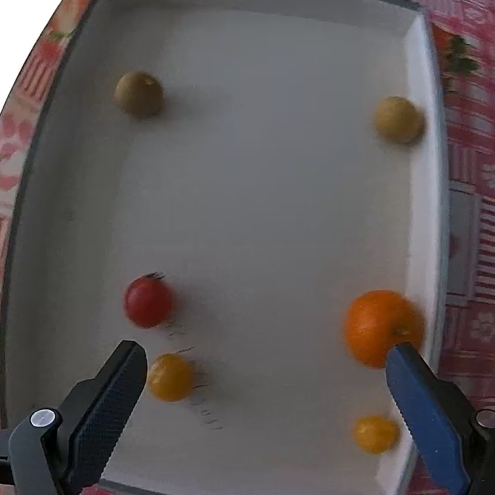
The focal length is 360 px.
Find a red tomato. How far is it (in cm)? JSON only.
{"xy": [147, 299], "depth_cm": 15.9}
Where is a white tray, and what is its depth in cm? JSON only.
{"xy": [426, 178], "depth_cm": 17.6}
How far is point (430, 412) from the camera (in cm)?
7.5
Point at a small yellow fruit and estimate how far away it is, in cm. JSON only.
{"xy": [374, 432], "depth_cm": 16.1}
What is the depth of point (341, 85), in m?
0.200
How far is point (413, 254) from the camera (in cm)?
18.3
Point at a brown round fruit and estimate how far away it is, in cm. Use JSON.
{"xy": [140, 95], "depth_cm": 17.9}
